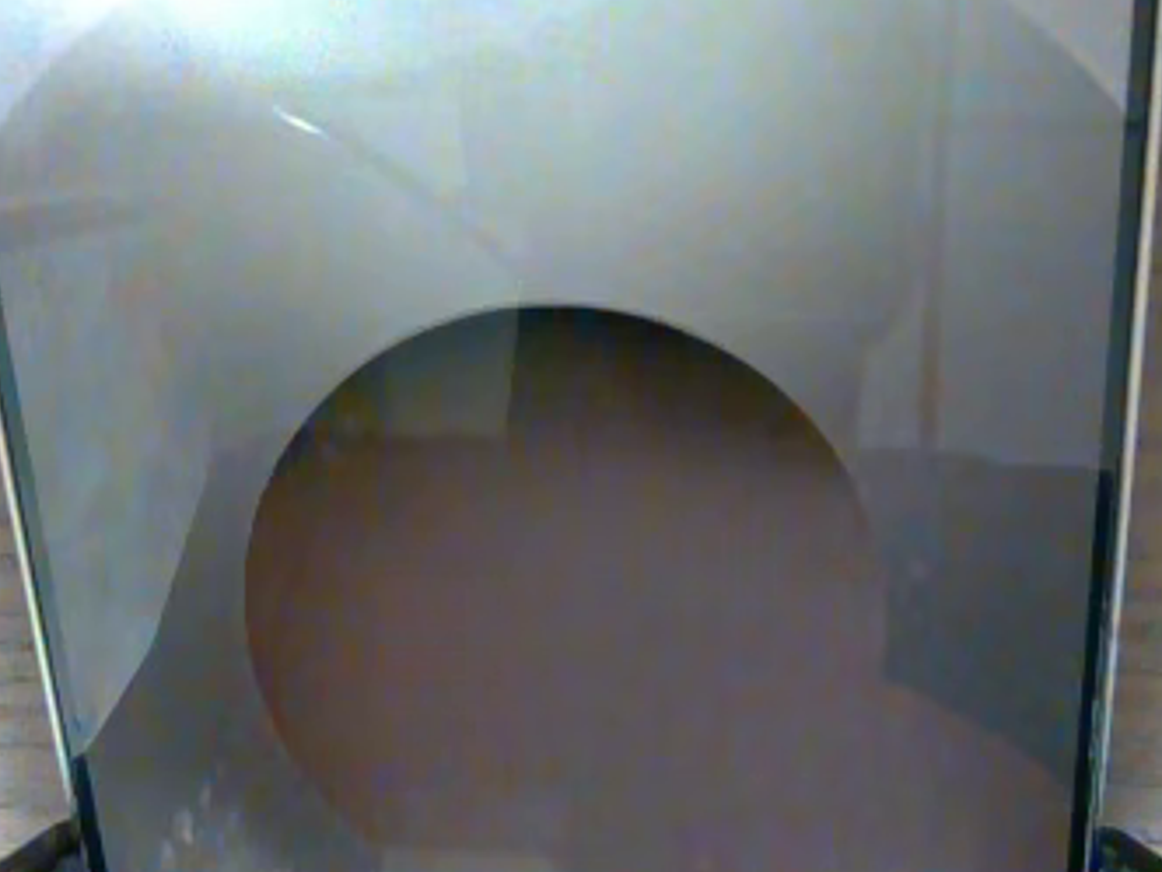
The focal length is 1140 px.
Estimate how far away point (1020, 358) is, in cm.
7.5
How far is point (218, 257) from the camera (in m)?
0.07
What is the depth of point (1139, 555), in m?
0.09
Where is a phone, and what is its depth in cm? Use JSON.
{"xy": [551, 197], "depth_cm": 7.2}
